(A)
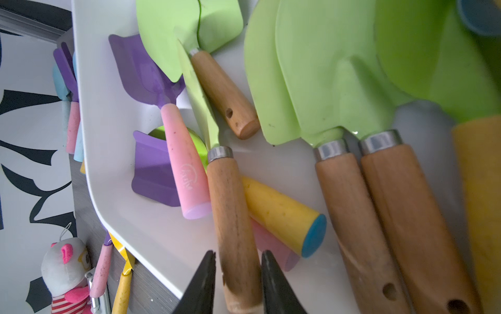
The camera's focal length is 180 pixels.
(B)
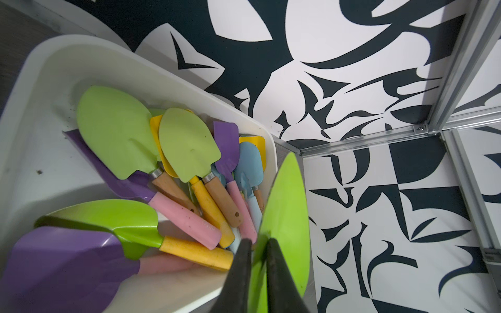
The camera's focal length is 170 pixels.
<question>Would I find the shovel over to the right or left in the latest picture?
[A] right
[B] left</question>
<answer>[B]</answer>
